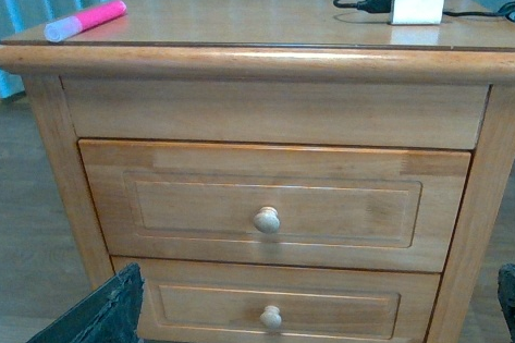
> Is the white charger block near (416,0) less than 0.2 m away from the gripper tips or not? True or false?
false
